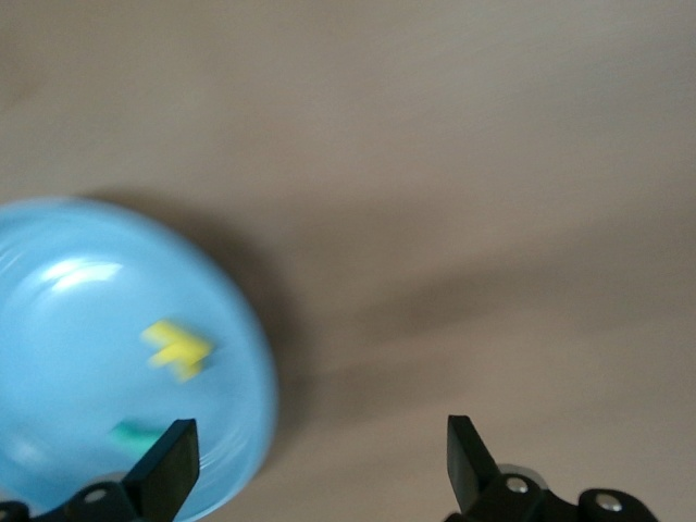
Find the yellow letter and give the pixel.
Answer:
<177, 349>
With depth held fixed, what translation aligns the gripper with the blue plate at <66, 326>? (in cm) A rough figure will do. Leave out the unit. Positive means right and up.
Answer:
-15, 2
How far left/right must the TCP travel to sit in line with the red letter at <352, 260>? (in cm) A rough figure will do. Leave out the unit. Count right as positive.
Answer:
No red letter visible.
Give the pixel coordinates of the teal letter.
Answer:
<136, 434>
